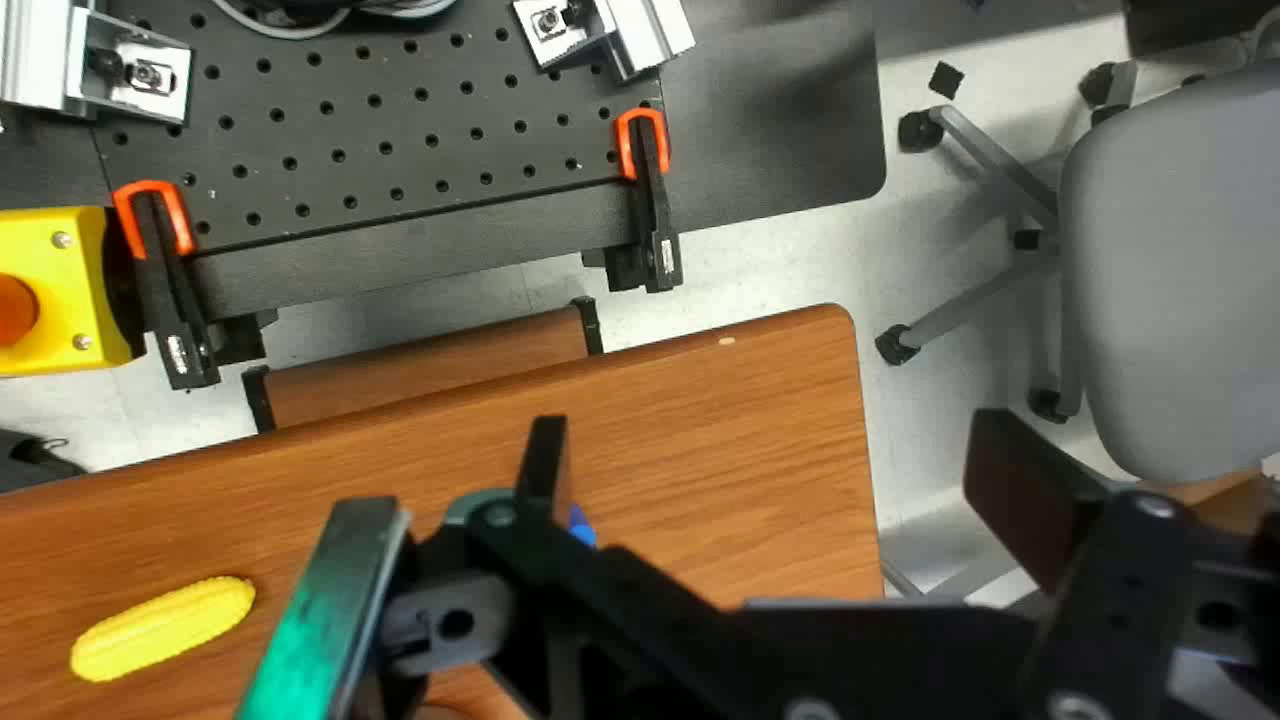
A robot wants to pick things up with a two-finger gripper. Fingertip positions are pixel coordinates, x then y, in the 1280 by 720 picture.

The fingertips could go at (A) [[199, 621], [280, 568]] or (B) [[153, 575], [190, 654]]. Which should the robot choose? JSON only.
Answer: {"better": "B", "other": "finger_hits_object"}

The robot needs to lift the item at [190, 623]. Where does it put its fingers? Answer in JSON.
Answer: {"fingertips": [[158, 574], [192, 653]]}

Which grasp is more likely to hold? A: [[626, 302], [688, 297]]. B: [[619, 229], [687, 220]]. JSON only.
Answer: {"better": "B", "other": "slips"}

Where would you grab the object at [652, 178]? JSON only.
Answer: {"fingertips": [[616, 206], [679, 200]]}

